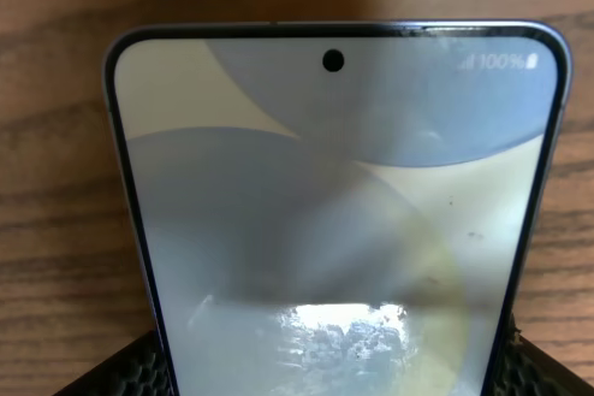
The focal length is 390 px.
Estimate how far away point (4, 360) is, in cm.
10.1
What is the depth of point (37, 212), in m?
0.082
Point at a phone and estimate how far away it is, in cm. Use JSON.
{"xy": [334, 146], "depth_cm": 6.4}
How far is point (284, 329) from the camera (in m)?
0.080
